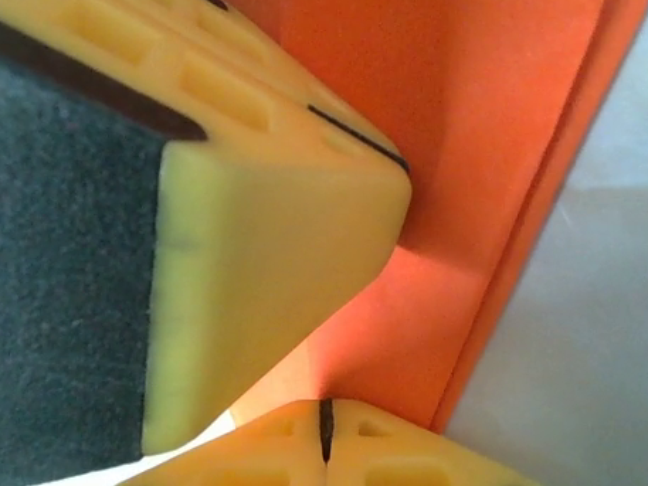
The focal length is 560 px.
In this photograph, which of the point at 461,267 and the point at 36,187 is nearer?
the point at 36,187

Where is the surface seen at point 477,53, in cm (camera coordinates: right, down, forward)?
(1.9, -2.3, 6.6)

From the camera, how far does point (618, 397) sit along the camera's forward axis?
6.8cm

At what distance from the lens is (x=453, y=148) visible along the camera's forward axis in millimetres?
71

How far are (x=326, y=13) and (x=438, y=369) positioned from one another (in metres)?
0.05

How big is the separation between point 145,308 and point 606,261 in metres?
0.05

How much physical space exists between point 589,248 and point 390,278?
0.03 m

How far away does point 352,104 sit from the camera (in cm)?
7.9

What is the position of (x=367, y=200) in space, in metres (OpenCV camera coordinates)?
(0.005, -0.005, 0.062)

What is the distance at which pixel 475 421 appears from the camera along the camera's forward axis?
80 millimetres

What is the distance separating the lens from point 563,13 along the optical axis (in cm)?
6.0

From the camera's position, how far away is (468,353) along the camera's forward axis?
0.256ft

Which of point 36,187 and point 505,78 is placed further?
point 505,78

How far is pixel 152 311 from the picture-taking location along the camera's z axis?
0.153ft

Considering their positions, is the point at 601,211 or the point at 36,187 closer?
the point at 36,187

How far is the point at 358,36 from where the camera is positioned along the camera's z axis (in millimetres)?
76

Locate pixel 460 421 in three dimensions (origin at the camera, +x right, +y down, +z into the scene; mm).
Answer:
(20, 26, 82)

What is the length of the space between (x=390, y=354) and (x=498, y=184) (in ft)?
0.10

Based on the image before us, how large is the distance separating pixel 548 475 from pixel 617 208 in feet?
0.12

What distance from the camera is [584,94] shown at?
0.201 ft
